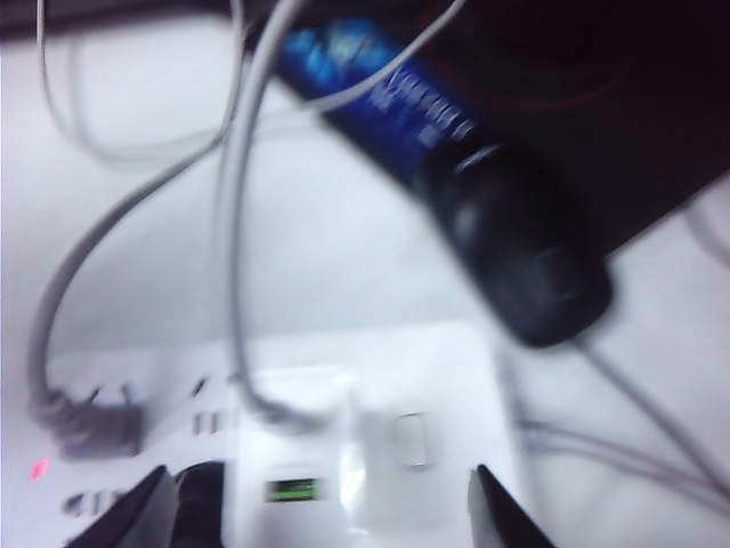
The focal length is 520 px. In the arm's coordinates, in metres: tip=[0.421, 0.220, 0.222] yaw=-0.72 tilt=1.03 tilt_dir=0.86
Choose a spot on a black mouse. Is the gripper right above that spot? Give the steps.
Black mouse: at (503, 210)
Spot straight below the gripper: (338, 491)
Error right in the picture ≈ 0.061 m
Error up in the picture ≈ 0.115 m
Picture right, in the arm's axes = (cos(yaw), sin(yaw)) = (cos(-0.72), sin(-0.72)) = (0.752, -0.659)
Picture up, in the arm's axes = (-sin(yaw), cos(yaw)) = (0.659, 0.752)
Move = error right * picture right + error up * picture up = 0.061 * (0.752, -0.659) + 0.115 * (0.659, 0.752) = (0.122, 0.046) m
New position = tip + move = (0.421, 0.220) + (0.122, 0.046) = (0.543, 0.266) m
Distance to move = sqrt(0.122^2 + 0.046^2) = 0.130 m
Lined up (within 0.02 m)? 0.130 >= 0.02, so no
